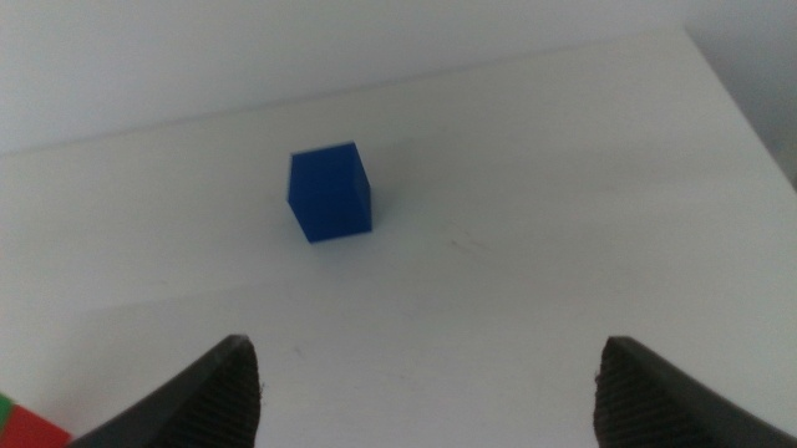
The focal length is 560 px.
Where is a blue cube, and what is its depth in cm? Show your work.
Pixel: (328, 188)
Opposite edges: (320, 150), (337, 236)
Apparent size = √((337 − 320)² + (236 − 150)²) = 88 px
Physical size ≈ 6.6 cm
Distance from the camera = focal length × physical size / apparent size = 560 × 6.6 / 88 = 42.0 cm
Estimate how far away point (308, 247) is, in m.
0.429
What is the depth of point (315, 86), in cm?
57.1
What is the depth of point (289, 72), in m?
0.559
